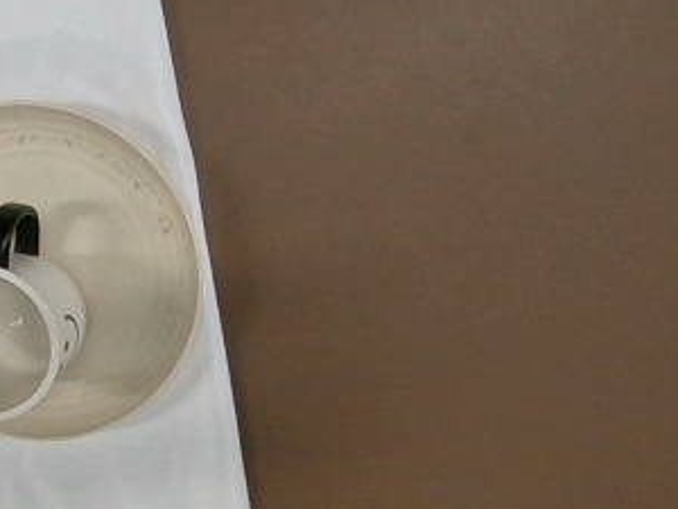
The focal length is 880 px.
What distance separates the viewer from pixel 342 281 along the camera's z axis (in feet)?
1.974

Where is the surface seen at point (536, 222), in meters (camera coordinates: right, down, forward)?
(0.133, -0.020, 0.599)

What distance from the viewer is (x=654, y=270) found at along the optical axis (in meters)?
0.604

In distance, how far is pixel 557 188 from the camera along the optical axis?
59.6 cm

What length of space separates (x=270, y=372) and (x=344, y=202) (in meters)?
0.129

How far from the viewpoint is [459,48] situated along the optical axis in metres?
0.584

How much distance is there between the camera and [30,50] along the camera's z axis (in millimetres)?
575

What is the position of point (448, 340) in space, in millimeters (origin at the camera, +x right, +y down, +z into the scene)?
(76, 60, 608)

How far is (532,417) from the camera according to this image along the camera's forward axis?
2.018 ft

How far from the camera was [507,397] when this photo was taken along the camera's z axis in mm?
613

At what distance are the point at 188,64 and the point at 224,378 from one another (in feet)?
0.695

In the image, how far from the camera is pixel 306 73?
585mm

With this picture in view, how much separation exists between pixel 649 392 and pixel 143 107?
0.398m

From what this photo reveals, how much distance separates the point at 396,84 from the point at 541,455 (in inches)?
10.91

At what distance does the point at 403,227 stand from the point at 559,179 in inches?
4.25

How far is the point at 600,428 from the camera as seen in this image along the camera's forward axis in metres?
0.617

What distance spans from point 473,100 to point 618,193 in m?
0.115

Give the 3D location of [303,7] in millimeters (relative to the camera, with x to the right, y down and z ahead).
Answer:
(-23, -157, 580)
